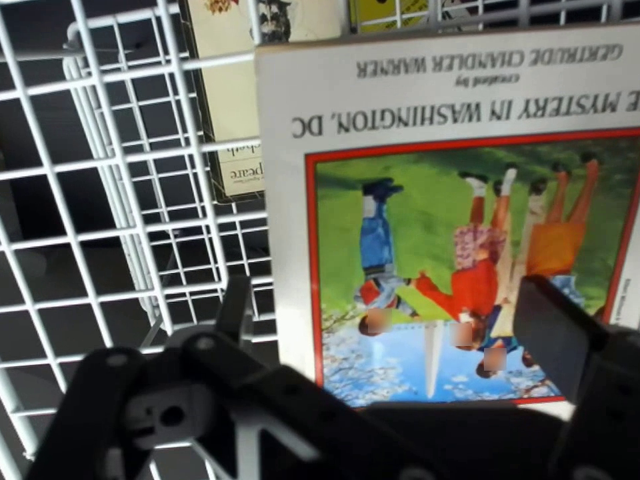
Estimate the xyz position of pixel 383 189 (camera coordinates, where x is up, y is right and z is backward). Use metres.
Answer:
(0.016, 0.020, -0.158)

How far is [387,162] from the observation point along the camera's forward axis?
154mm

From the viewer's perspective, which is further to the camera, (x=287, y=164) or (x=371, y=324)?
(x=371, y=324)

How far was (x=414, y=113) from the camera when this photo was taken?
0.487 feet

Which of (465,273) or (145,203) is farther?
(145,203)

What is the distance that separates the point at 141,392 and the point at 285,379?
1.31 inches

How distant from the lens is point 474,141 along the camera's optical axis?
0.154 metres

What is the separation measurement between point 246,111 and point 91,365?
0.256 meters

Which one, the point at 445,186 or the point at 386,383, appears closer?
the point at 445,186

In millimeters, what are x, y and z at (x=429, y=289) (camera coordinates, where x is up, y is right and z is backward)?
(-17, 38, -175)

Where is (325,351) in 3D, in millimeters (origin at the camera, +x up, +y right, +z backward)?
(-41, 2, -181)

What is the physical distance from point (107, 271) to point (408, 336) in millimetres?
502

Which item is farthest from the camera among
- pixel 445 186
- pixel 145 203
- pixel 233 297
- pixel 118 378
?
pixel 145 203

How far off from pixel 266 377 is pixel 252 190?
26.8 cm

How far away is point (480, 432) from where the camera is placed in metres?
0.091

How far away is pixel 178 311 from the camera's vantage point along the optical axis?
0.521 metres

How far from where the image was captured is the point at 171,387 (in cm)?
10.8

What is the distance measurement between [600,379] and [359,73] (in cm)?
9.6

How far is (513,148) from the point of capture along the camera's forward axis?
156mm

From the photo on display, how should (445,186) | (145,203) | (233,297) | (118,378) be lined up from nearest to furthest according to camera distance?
1. (118,378)
2. (233,297)
3. (445,186)
4. (145,203)

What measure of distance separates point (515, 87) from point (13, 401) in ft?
0.765

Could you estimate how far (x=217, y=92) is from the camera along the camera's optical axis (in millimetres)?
324

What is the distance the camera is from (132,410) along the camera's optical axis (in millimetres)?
98
